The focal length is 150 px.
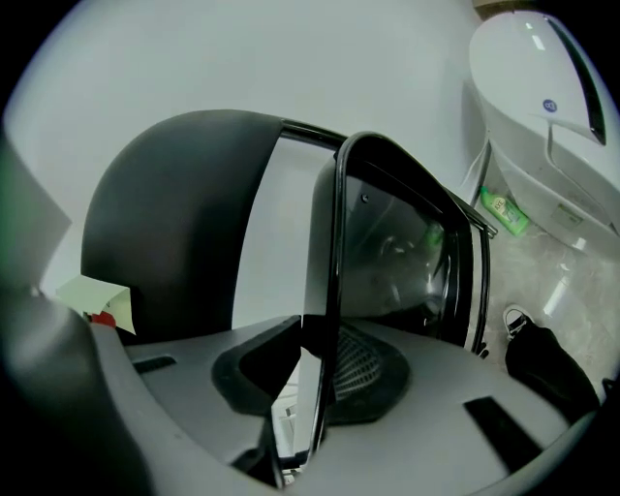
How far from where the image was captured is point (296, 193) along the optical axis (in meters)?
0.219

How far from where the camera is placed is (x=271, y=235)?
22.9cm

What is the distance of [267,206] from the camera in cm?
21.2

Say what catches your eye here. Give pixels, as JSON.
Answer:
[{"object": "shoe", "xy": [516, 320]}, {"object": "rounded dark chair panel", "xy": [174, 223]}, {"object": "slim black frame tube", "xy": [335, 271]}]

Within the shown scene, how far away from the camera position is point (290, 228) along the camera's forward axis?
235 millimetres

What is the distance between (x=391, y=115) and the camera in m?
0.214
